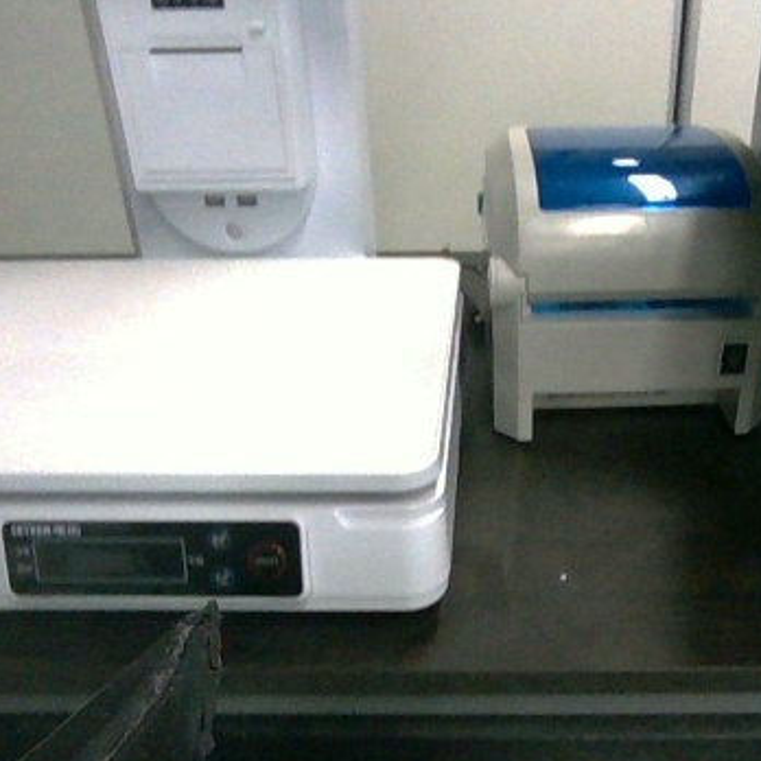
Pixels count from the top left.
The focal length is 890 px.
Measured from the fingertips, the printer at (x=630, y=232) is 42 cm away.
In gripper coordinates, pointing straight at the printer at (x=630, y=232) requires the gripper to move down.
